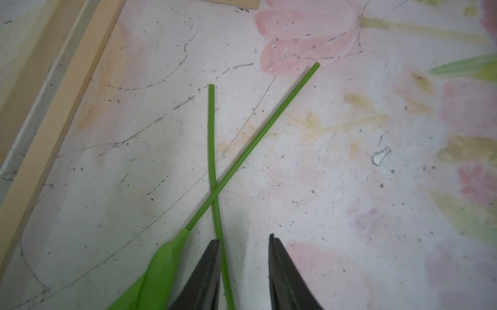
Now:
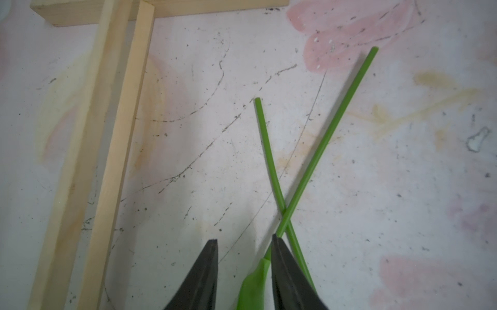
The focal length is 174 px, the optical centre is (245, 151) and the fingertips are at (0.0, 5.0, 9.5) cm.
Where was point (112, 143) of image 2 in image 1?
[57, 97]
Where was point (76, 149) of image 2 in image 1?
[10, 91]
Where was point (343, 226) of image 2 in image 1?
[262, 211]
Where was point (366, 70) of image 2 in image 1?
[307, 81]
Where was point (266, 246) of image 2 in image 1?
[189, 219]
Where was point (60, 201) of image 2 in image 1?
out of view
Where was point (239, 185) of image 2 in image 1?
[179, 160]
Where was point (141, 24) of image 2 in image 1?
out of view
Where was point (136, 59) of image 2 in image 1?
[101, 21]
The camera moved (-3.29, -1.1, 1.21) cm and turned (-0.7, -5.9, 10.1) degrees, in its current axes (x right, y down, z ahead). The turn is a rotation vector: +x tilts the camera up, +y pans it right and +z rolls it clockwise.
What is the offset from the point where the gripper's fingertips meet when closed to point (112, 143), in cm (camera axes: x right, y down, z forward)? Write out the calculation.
Same point in image 1: (57, 97)
Lens distortion: small
Corrected for the turn = (57, 97) rotated by (0.7, 5.9, -10.1) degrees = (86, 129)
Shift in x = 86 − 112 = -26 px
Pixels from centre = 86 − 245 = -159 px
Depth = (focal length × move right − pixels from centre × move ahead) / shift = (174 × (-3.29) − (-159) × 1.21) / (-26) = (-572.46 − (-192.39)) / (-26) = -380.07 / (-26) = 14.6 cm
Right of the camera = (x − centre x) × depth / focal length = (112 − 245) × 14.6 / 174 = -11.2 cm
Down from the camera = (y − centre y) × depth / focal length = (143 − 151) × 14.6 / 174 = -0.7 cm
Offset = (right, down, depth) − fingertips = (-11.2, -0.7, 14.6) − (0.0, 5.0, 9.5) = (-11.2, -5.7, 5.1) cm
If I closed now, would that point be between the fingertips? no
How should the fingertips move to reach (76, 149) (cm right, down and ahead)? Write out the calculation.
Same point in image 1: (10, 91)
Lens distortion: small
Corrected for the turn = (10, 91) rotated by (0.7, 5.9, -10.1) degrees = (48, 132)
Shift in x = 48 − 76 = -28 px
Pixels from centre = 48 − 245 = -197 px
Depth = (focal length × move right − pixels from centre × move ahead) / shift = (174 × (-3.29) − (-197) × 1.21) / (-28) = (-572.46 − (-238.37)) / (-28) = -334.09 / (-28) = 11.9 cm
Right of the camera = (x − centre x) × depth / focal length = (76 − 245) × 11.9 / 174 = -11.6 cm
Down from the camera = (y − centre y) × depth / focal length = (149 − 151) × 11.9 / 174 = -0.1 cm
Offset = (right, down, depth) − fingertips = (-11.6, -0.1, 11.9) − (0.0, 5.0, 9.5) = (-11.6, -5.1, 2.4) cm
If I closed now, would that point be between the fingertips? no
